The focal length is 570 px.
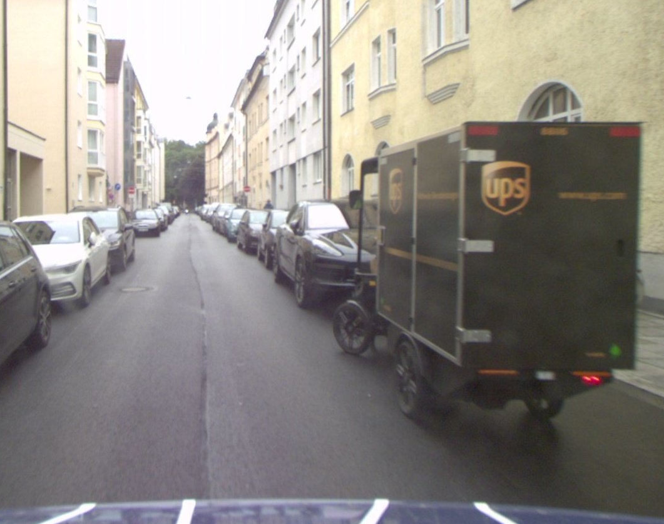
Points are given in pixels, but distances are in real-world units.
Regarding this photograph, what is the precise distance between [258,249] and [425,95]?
5.99 meters

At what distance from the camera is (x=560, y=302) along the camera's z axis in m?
3.48

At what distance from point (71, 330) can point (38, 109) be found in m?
21.6

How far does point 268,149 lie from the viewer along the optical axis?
4379 centimetres

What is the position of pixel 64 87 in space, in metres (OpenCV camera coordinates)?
(-12.88, -8.36, 24.66)

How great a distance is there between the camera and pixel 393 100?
17272 millimetres

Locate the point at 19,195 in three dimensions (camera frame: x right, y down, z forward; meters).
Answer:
(-10.21, -2.11, 16.69)

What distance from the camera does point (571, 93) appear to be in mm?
9812

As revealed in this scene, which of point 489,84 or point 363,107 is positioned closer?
point 489,84

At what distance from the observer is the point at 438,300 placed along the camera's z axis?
378 cm

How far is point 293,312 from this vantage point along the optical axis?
9.09m

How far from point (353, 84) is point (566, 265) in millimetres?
19709

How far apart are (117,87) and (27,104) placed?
65.2ft

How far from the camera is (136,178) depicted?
4895 cm

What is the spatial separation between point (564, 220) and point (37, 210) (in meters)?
20.7

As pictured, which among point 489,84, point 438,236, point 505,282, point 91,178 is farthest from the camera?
point 91,178

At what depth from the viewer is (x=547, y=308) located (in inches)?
136

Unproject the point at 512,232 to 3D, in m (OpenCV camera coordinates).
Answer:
(0.91, -0.17, 3.41)

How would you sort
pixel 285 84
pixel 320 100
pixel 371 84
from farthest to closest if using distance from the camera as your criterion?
pixel 285 84, pixel 320 100, pixel 371 84

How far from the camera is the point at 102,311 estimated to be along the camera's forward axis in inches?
338

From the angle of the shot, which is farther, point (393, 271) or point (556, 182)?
point (393, 271)

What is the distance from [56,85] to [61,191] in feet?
16.7

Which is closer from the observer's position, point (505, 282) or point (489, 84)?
point (505, 282)
